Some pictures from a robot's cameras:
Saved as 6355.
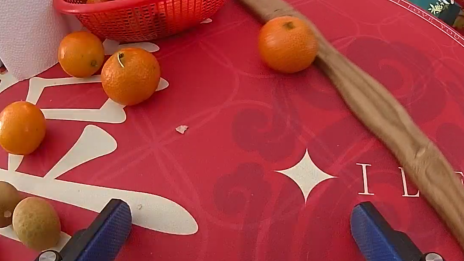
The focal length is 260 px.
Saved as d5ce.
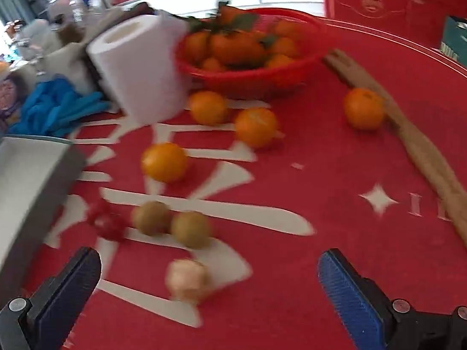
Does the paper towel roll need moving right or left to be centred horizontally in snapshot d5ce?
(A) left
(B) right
B
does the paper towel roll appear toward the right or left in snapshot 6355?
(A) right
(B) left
B
